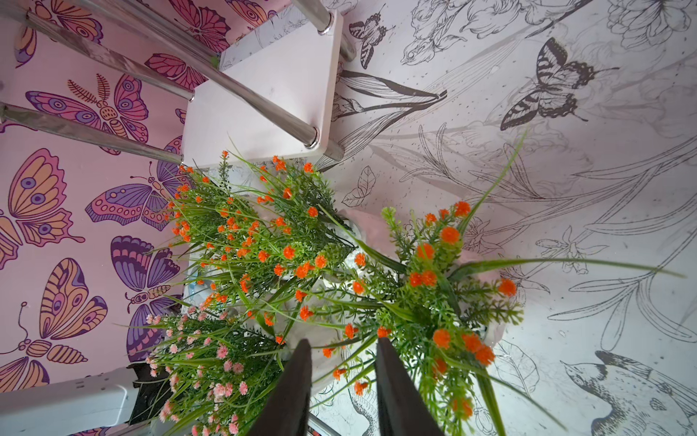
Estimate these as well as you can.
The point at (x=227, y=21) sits 0.653 m from the camera.
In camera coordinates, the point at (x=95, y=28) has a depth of 0.584 m.
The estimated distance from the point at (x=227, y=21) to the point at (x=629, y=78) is 0.799 m.
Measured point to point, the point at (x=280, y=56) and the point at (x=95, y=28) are 0.538 m apart.
